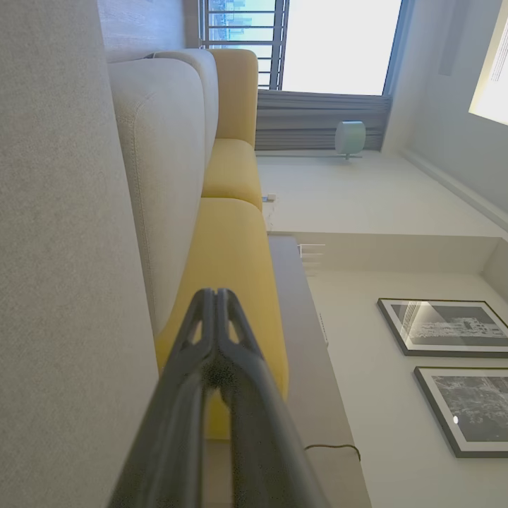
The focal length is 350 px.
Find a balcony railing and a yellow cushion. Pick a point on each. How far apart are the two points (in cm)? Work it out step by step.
Balcony railing: at (245, 23), depth: about 336.9 cm
Yellow cushion: at (229, 262), depth: about 124.7 cm
Gap across the image: about 242.6 cm
Depth gap = 336.9 - 124.7 = 212.2 cm
Straight-line distance = sqrt(gap across the image^2 + depth gap^2) = sqrt(242.6^2 + 212.2^2) = 322.3 cm
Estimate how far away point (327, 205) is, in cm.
248.6
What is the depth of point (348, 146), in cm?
322.4
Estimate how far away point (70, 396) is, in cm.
26.3
